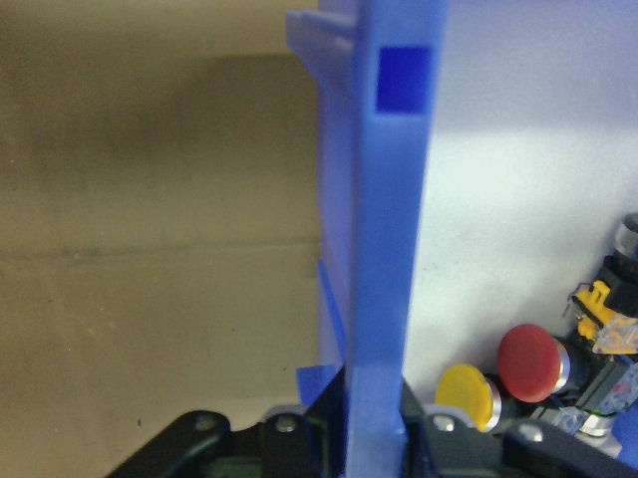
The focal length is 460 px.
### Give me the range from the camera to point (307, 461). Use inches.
3.9 inches from the camera.

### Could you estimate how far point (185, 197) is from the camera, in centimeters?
Depth: 27.3 centimeters.

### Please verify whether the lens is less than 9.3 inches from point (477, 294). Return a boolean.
false

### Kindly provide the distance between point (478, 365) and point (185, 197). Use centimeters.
approx 23.0 centimeters

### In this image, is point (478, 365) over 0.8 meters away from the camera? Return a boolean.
false

